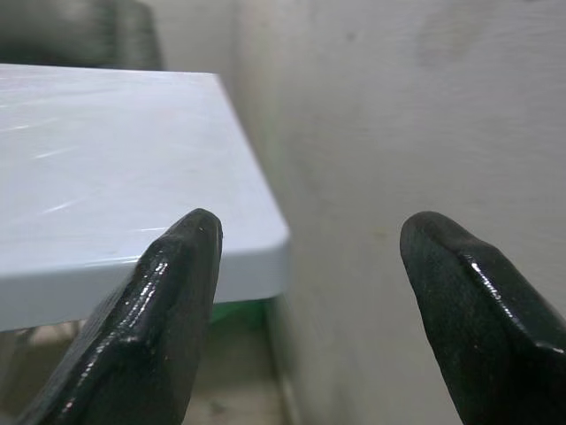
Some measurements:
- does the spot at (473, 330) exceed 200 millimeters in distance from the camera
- no
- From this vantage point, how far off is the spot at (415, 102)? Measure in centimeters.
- about 30.4 centimeters
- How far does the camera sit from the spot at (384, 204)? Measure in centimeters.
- about 35.9 centimeters
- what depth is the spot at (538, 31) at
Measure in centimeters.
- about 19.6 centimeters
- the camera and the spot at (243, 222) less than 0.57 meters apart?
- yes
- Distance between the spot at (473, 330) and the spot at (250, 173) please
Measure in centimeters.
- about 26.8 centimeters
